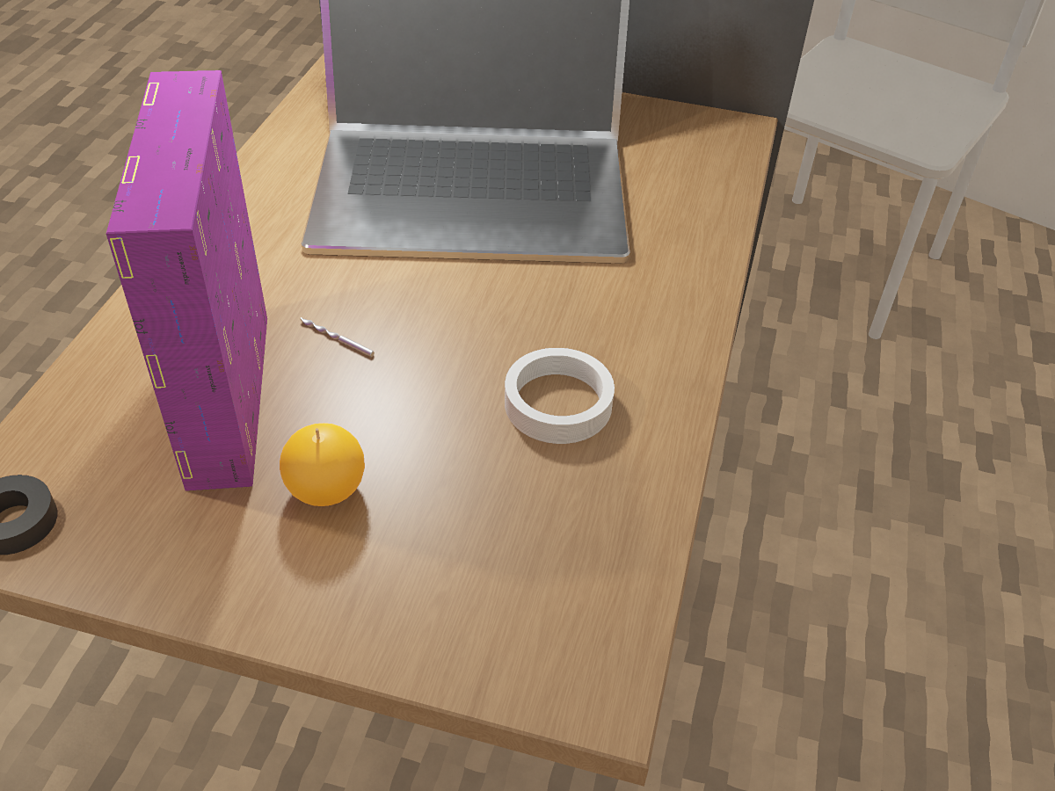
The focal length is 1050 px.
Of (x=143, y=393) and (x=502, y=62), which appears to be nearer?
(x=143, y=393)

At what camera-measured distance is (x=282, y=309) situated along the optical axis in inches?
39.90

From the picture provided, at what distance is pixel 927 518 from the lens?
204.2 centimetres

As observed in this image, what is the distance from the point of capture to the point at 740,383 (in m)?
2.289

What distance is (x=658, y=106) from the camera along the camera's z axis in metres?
1.309

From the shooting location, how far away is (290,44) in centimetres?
330.6

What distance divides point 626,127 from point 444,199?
0.276 m

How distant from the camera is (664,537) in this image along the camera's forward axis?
835 millimetres

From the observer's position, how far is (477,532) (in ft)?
2.732

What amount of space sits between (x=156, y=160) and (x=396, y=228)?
1.259 ft

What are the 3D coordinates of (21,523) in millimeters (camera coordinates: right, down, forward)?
(-386, 98, 800)

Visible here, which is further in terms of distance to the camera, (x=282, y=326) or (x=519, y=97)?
(x=519, y=97)

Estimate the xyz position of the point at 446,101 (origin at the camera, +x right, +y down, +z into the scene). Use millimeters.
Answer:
(-93, -338, 1204)

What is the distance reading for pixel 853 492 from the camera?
2081mm

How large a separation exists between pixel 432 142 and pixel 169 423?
1.782 feet

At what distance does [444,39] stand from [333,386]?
45.5 centimetres

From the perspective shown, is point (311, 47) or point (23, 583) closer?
point (23, 583)
